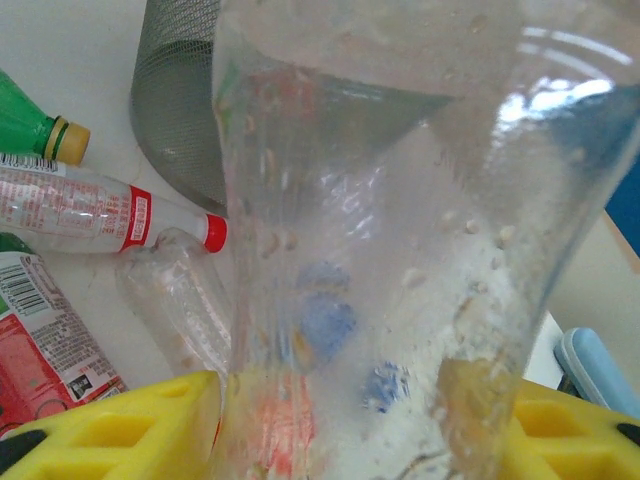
1. distance from camera to the point at (158, 397) (mm)? A rough figure will do. Answer in a sentence.
I'd say 75 millimetres.
2. Estimate how far from the lens the point at (14, 147) is. [mm] A rough figure will do. Tell me briefly.
Maybe 246 millimetres.
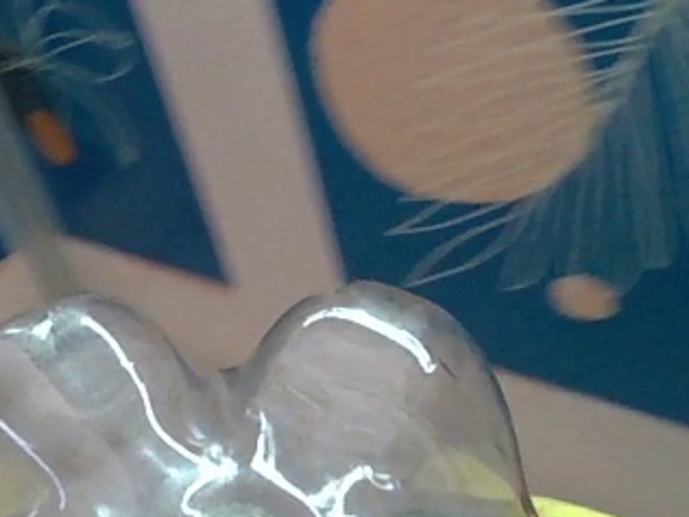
3. distance from camera to the point at (400, 256) (mm)? A rough figure will do. Answer in a sentence.
I'd say 612 millimetres.
4. Estimate how far from the lens the point at (666, 363) is. [mm] A rough figure will do. Tell me briefly.
Maybe 539 millimetres.
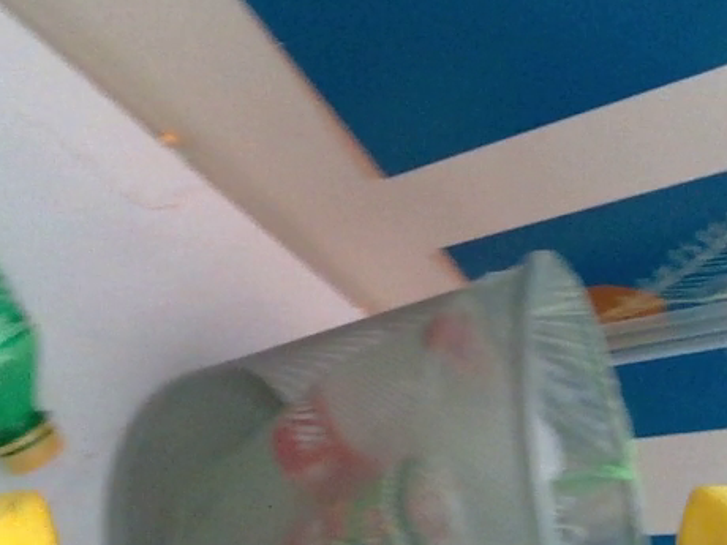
5. distance from camera to the point at (530, 488) (mm)? A rough figure will do. Answer in a sentence.
I'd say 232 millimetres.
6. Estimate how far from the lens the point at (504, 438) is. [mm] A rough figure will do. Tell me briefly.
Maybe 246 millimetres.
